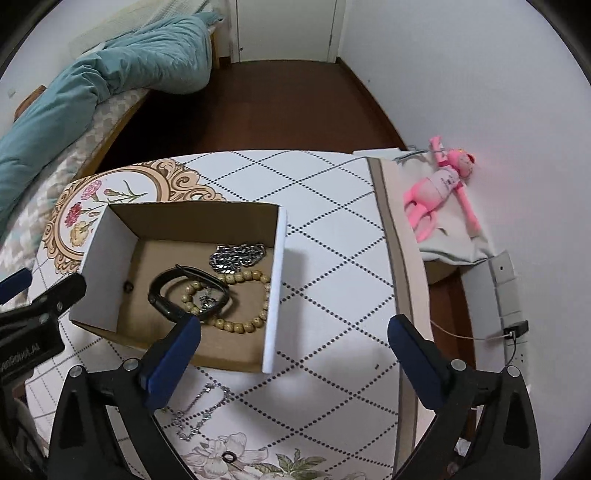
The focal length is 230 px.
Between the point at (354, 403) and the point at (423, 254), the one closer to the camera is the point at (354, 403).
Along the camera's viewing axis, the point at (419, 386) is 6.6 cm out.
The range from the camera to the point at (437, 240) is 49.1 cm.
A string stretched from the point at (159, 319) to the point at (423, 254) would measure 51.3 cm.
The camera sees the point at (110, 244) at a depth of 17.4 cm.
